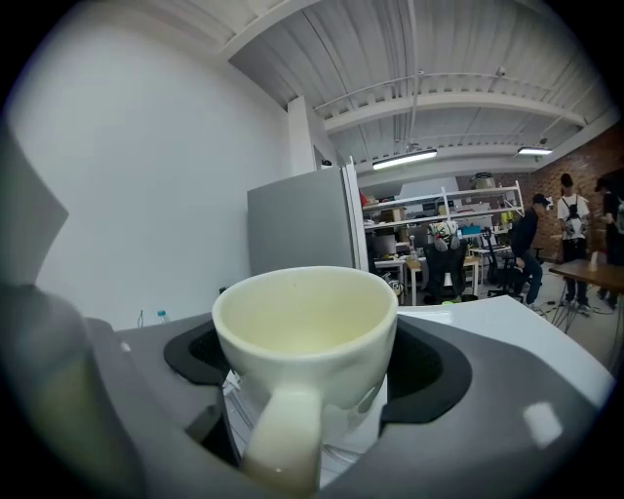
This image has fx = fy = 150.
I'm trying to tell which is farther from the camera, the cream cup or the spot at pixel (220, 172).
The spot at pixel (220, 172).

